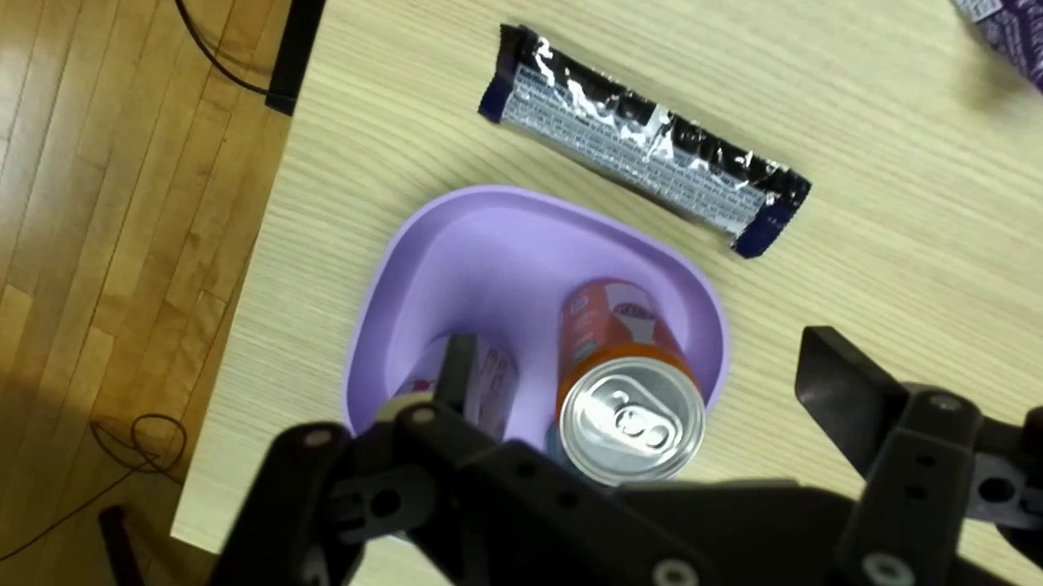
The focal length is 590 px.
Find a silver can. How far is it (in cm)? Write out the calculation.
Pixel: (631, 422)
Endpoints: (558, 428), (704, 410)
Size in pixels = √((704 − 558)² + (428 − 410)²) = 147 px
Real size ≈ 5.5 cm
Depth = focal length × real size ÷ size in pixels = 590 × 5.5 ÷ 147 = 22.1 cm
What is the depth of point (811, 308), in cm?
31.5
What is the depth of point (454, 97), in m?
0.298
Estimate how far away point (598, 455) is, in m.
0.230
